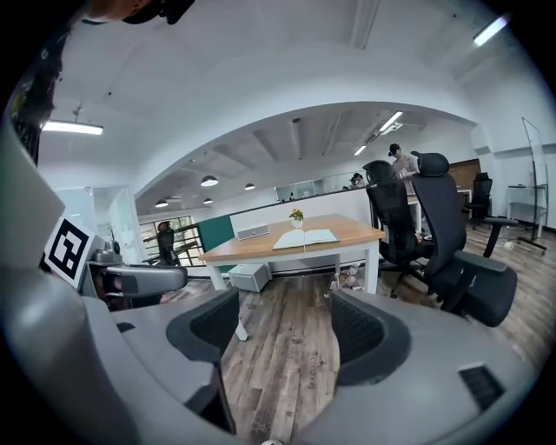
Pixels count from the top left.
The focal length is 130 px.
Compute the norm of the vector from the spot at column 355, row 163 to the spot at column 234, row 177. (Unit: m) A rough figure will do.
6.1

Estimate the distance between the camera and the spot at column 301, row 206. (Unit: m) A rough figure will do.
1.5

From this vantage point, how far off is the spot at column 336, row 153? (Unit: m) A rough figure will do.
5.5

Which one's further back, the spot at column 397, row 234 or the spot at column 355, row 163?
spot at column 355, row 163

Would you say the spot at column 323, row 161 or the spot at column 311, row 237 is farther from the camera?
spot at column 323, row 161

